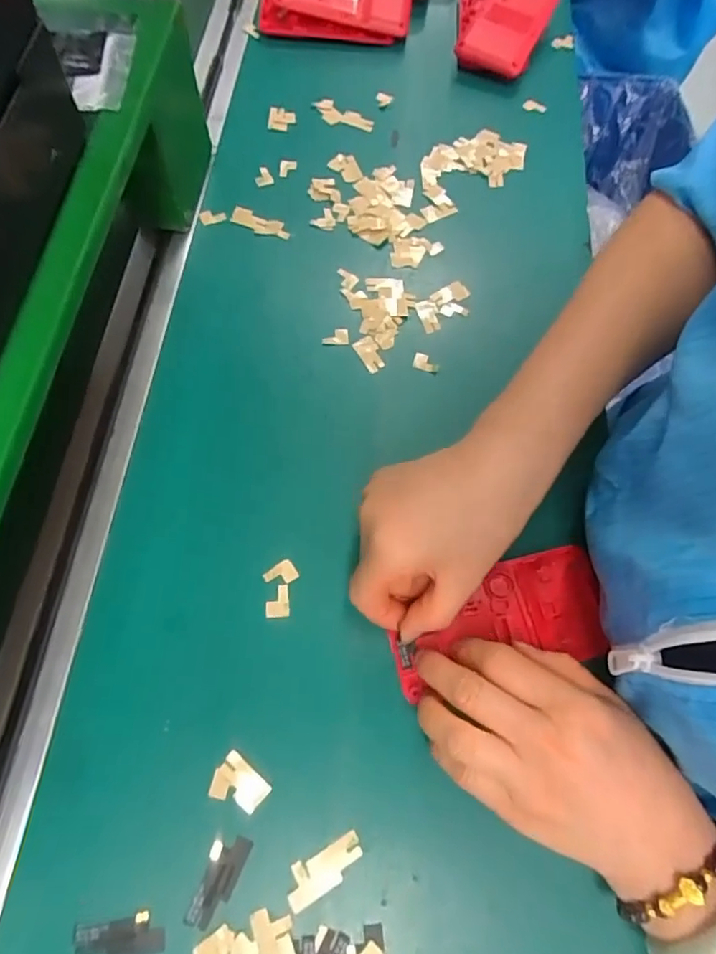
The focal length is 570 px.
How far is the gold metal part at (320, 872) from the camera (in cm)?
27.4
